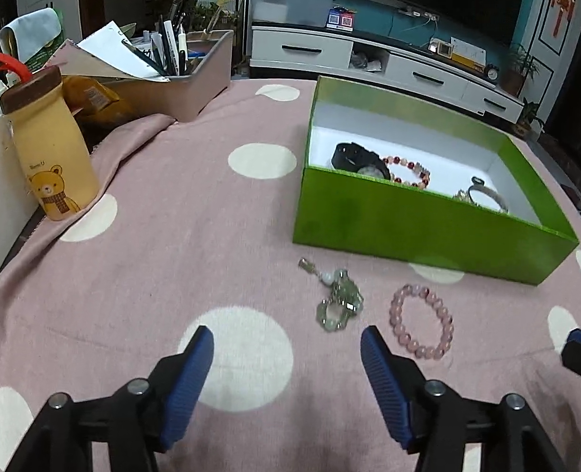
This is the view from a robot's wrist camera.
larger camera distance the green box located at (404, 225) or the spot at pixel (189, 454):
green box located at (404, 225)
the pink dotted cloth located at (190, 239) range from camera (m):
0.221
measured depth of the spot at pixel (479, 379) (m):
0.162
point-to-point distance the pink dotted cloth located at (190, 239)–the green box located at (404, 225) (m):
0.163
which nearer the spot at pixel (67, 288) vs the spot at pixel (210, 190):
spot at pixel (67, 288)
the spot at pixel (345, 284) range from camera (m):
0.187
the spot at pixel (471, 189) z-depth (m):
0.316
